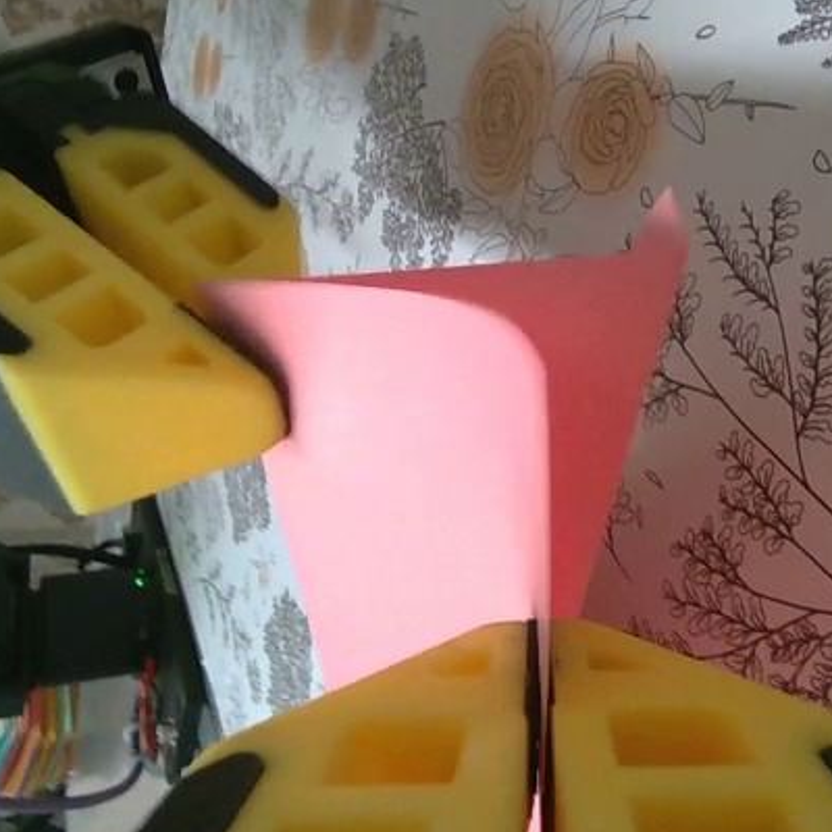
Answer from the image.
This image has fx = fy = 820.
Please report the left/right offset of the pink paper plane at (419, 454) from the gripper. My estimate is 1.6 cm left.
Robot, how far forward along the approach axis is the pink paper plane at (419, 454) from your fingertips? Around 2.9 cm to go.
